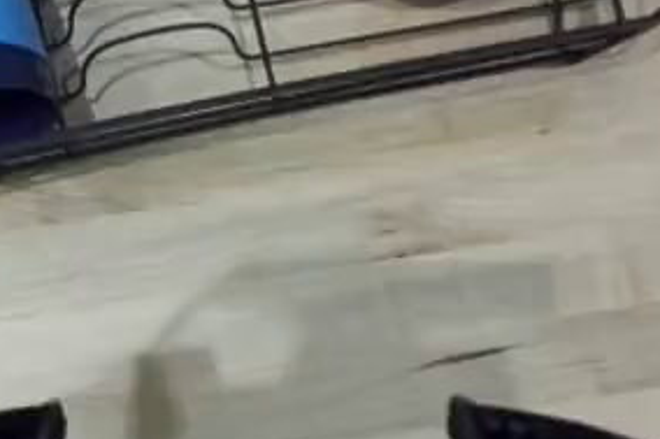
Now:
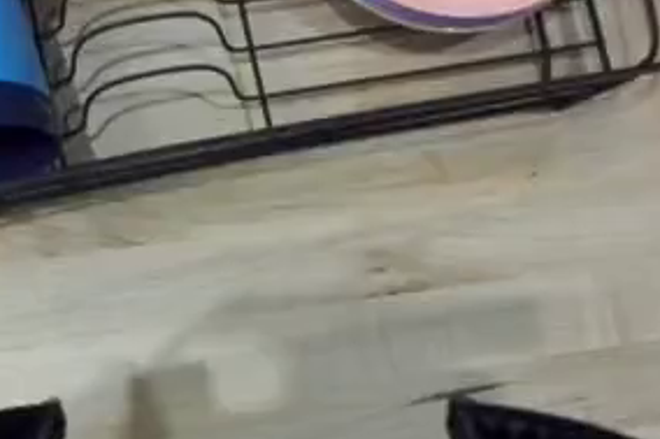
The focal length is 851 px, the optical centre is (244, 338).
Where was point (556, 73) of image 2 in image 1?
[568, 25]
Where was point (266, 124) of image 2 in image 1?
[268, 83]
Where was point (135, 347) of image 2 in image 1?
[142, 315]
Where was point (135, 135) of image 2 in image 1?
[136, 98]
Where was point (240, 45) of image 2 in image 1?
[242, 2]
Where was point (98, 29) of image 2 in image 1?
out of view
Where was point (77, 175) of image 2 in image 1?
[77, 139]
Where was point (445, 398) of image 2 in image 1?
[455, 362]
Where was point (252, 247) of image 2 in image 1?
[257, 210]
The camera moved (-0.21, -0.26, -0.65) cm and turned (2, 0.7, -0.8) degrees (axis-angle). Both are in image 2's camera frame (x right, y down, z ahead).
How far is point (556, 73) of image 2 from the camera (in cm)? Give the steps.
In image 1: (568, 25)
Lens distortion: small
Corrected for the turn = (568, 25) rotated by (-2, -0.7, 0.8) degrees = (556, 64)
Shift in y = 64 - 73 = -9 px, too small to triangulate
Estimated depth ≈ 47.5 cm
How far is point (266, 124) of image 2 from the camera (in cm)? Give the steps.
In image 1: (268, 83)
Lens distortion: small
Corrected for the turn = (268, 83) rotated by (-2, -0.7, 0.8) degrees = (261, 115)
Shift in y = 115 - 124 = -9 px, too small to triangulate
Estimated depth ≈ 46.3 cm
